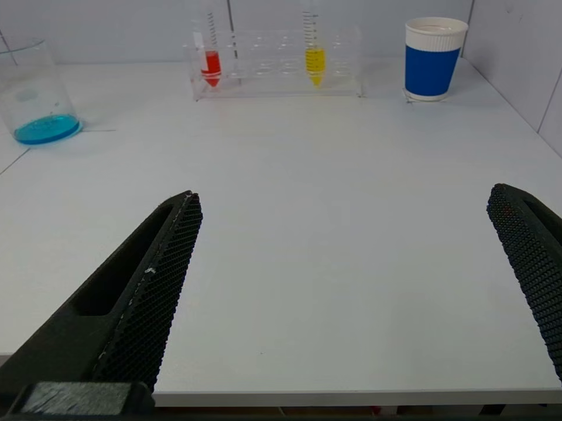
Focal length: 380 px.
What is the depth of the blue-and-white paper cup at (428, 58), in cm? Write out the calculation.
Real size ~ 6.4 cm
Opposite edges: (405, 58), (457, 60)
Size in the image = sqrt((457 - 405)**2 + (60 - 58)**2) = 52 px
Distance from the camera = focal length * real size / size in the image = 380 * 6.4 / 52 = 46.8 cm
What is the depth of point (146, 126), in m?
0.478
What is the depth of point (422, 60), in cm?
48.0
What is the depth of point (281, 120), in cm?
48.1
